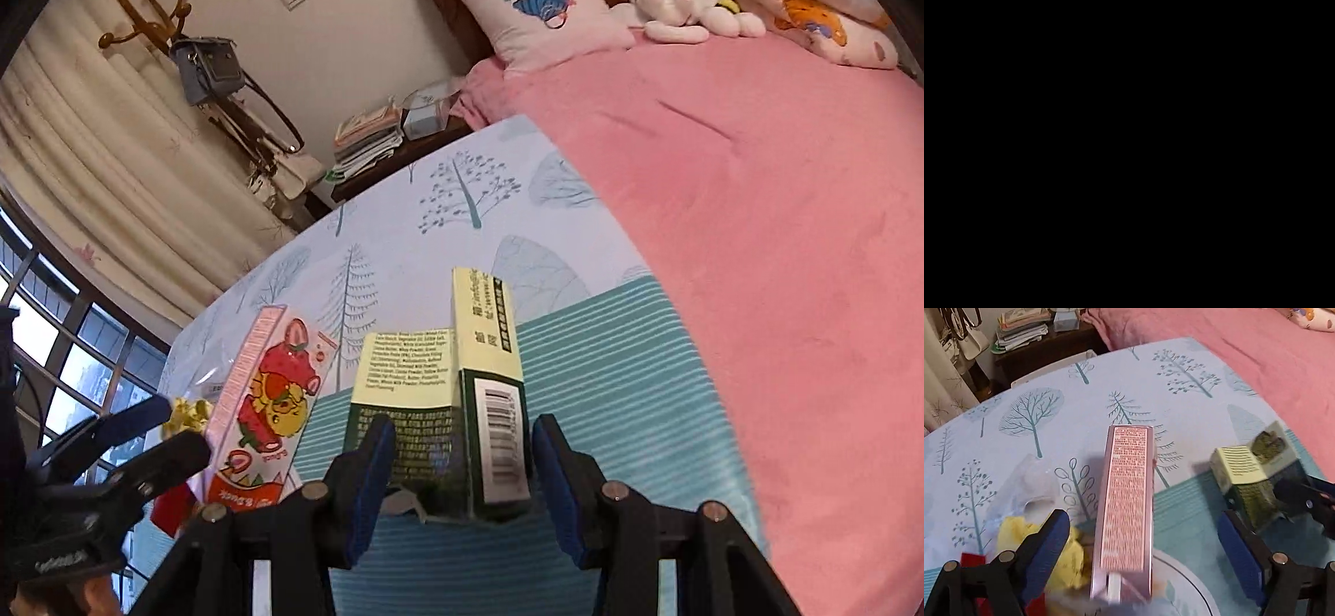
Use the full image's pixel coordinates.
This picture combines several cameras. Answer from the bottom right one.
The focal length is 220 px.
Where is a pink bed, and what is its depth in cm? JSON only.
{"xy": [1284, 364], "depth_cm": 56.8}
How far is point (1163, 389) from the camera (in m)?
0.280
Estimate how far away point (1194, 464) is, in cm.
22.0
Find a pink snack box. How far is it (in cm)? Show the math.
Pixel: (1124, 510)
Opposite edges: (1097, 513), (1152, 515)
Apparent span = √((1152 - 1097)² + (515 - 513)²) = 55 px
True span ≈ 3.7 cm
Depth = focal length × true span / apparent span = 220 × 3.7 / 55 = 14.8 cm
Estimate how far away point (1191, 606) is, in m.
0.147
